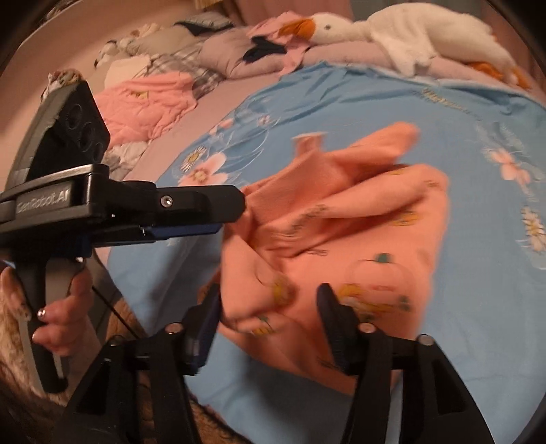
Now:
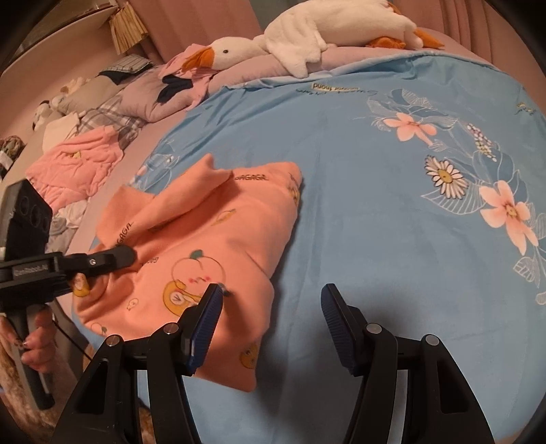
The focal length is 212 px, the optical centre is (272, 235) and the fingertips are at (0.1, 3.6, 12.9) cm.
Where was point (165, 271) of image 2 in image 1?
[338, 269]
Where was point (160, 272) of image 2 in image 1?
[331, 269]
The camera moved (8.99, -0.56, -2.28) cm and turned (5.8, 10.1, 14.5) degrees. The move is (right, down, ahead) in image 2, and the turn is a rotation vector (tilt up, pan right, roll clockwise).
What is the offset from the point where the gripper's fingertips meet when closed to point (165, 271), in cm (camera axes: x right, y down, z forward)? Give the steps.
Match in image 1: (338, 269)
Lens distortion: too large to triangulate
Depth ≈ 13.4 cm
Right of the camera ≈ -7.5 cm
Down from the camera ≈ 2.5 cm
Offset = (right, down, depth) - fingertips = (-7.5, 2.5, 13.4) - (0.1, 3.6, 12.9) = (-7.6, -1.1, 0.5) cm
Is that point where the fingertips would close? no
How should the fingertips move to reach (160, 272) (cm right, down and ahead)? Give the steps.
Match in image 1: (331, 269)
Lens distortion: too large to triangulate
Depth ≈ 13.3 cm
Right of the camera ≈ -7.9 cm
Down from the camera ≈ 2.6 cm
Offset = (right, down, depth) - fingertips = (-7.9, 2.6, 13.3) - (0.1, 3.6, 12.9) = (-8.0, -1.0, 0.4) cm
Is that point where the fingertips would close? no
